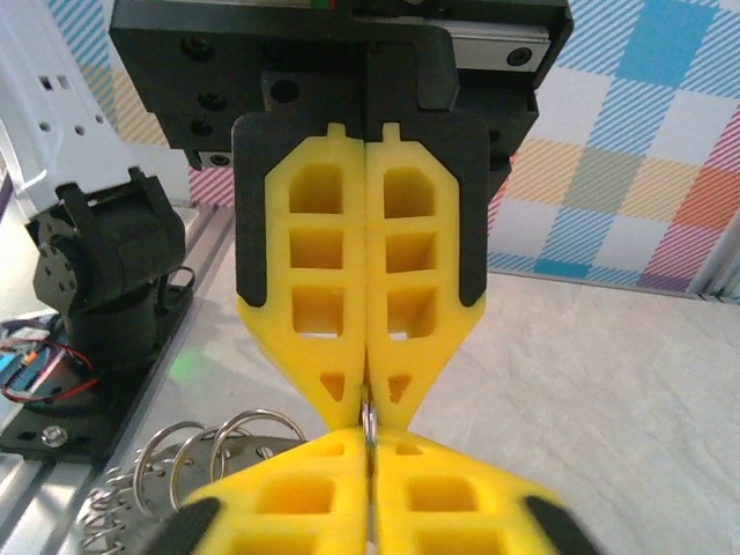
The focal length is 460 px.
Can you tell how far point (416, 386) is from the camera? about 9.1 cm
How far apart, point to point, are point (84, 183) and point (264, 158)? about 24.7 cm
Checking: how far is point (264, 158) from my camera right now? about 8.8 cm
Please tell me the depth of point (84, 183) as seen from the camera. about 27.8 cm
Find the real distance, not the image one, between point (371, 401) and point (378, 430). about 0.7 cm
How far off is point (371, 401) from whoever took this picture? about 9.1 cm
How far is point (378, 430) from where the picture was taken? about 8.6 cm
